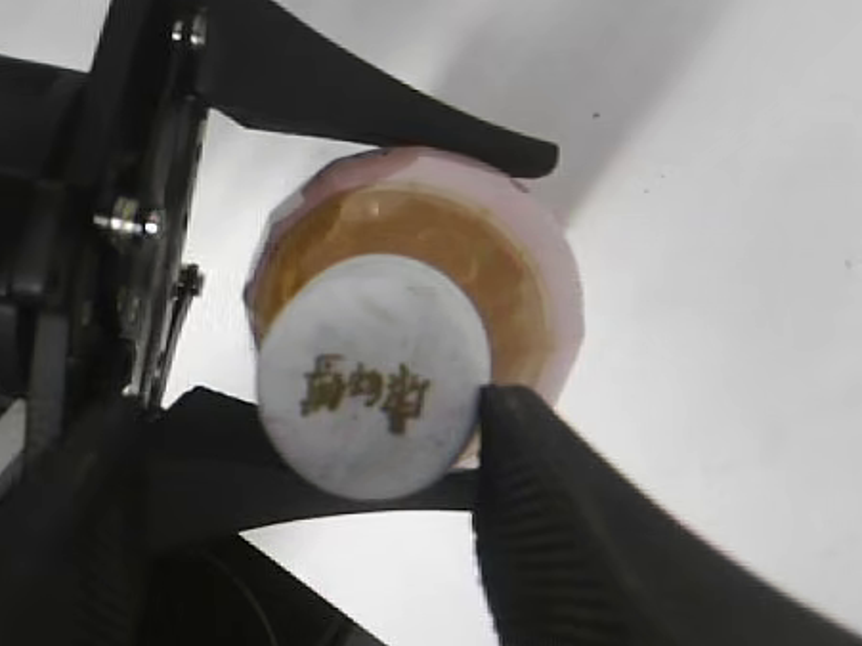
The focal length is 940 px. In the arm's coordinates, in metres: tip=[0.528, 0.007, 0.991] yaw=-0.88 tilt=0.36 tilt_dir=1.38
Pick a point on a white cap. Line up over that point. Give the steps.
White cap: pixel (375, 362)
Going straight down, the gripper lands at: (312, 461)
Error right in the picture ≈ 0.008 m
Error up in the picture ≈ 0.013 m
Picture right, in the arm's axes = (cos(yaw), sin(yaw)) = (cos(-0.88), sin(-0.88)) = (0.637, -0.771)
Picture up, in the arm's axes = (-sin(yaw), cos(yaw)) = (0.771, 0.637)
Move = error right × picture right + error up × picture up = 0.008 × (0.637, -0.771) + 0.013 × (0.771, 0.637) = (0.015, 0.002) m
New position = tip + move = (0.528, 0.007) + (0.015, 0.002) = (0.543, 0.009) m
Length of the move = √(0.015² + 0.002²) = 0.015 m
Lined up already (within 0.02 m)? 0.015 < 0.02, so yes
